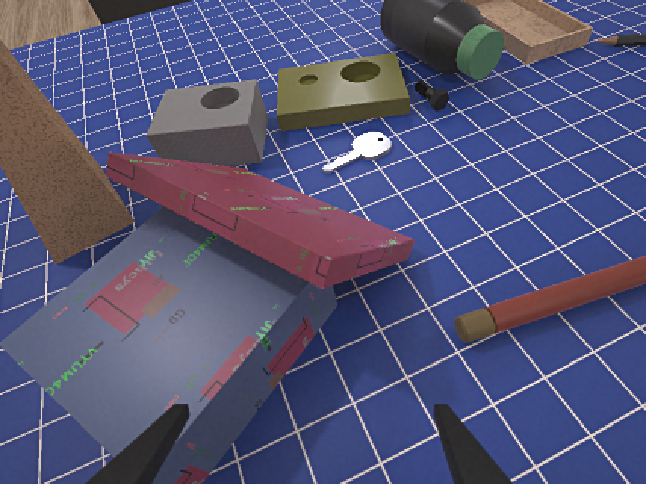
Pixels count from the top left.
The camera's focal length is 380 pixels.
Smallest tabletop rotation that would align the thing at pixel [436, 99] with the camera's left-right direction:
62 degrees
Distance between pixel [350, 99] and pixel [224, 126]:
8.9 cm
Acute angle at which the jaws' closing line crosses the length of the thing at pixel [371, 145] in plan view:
35 degrees
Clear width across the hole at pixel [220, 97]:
2.6 cm
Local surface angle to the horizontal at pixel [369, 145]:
1 degree
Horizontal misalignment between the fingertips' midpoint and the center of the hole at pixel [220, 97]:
22.1 cm
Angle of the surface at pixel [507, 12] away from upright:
90 degrees
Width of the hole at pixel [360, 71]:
3.0 cm
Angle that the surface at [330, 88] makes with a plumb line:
90 degrees
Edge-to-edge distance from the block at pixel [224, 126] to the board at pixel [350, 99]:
1.0 cm
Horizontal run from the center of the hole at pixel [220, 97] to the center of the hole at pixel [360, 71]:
10.3 cm
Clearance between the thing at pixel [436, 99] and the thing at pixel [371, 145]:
4.2 cm
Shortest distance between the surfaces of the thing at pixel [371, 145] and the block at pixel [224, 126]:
4.4 cm
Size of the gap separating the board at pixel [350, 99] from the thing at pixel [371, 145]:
1.9 cm
